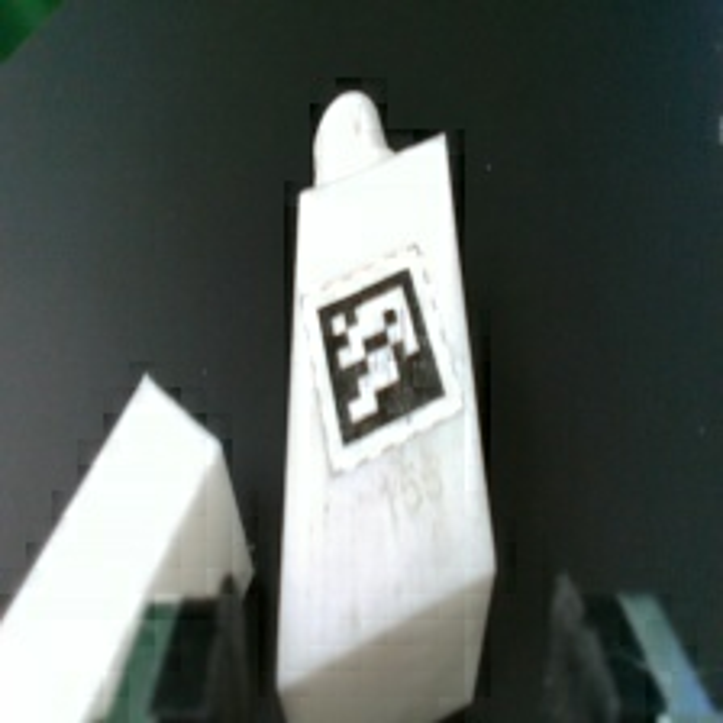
From the camera, how far is pixel (x=50, y=85), in mm? No need to be exact. Spell it out.
=> one hundred ninety-five millimetres
What's the depth of pixel (x=598, y=33) in this frame, in mm? No need to be exact. Spell it out.
=> one hundred ninety-two millimetres
Pixel (x=447, y=53): how much farther than pixel (x=447, y=379), in mm? No need to be exact. Spell it out.
=> ninety-eight millimetres
Which lies at a shorter distance from the camera: pixel (x=363, y=282) or pixel (x=79, y=295)?
=> pixel (x=363, y=282)
Could you tell me how far apart pixel (x=447, y=379) and pixel (x=598, y=33) really are, in mm? No need to be exact. Spell it out.
=> one hundred forty-one millimetres
Quick one: depth of pixel (x=514, y=214), in mm? No need to be exact. Spell it out.
=> one hundred fifty-eight millimetres
Please compute the straight-line distance between pixel (x=50, y=85) and pixel (x=79, y=295). Use mm. No need to be exact. Spell it out.
=> seventy-two millimetres
How distant is pixel (x=514, y=214) from pixel (x=363, y=282), in mm? No need to be exact. Spell it out.
=> seventy-four millimetres
